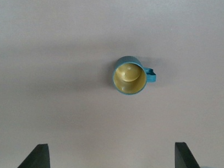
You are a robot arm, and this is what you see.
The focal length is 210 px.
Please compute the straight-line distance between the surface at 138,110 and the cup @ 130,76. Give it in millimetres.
112 mm
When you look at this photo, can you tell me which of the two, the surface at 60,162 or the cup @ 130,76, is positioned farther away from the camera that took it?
the surface at 60,162
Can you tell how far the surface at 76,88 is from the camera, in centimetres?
61.3 cm
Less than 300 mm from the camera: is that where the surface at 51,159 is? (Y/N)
N
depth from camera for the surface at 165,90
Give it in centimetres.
59.9 cm
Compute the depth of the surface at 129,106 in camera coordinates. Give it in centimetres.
62.1 cm
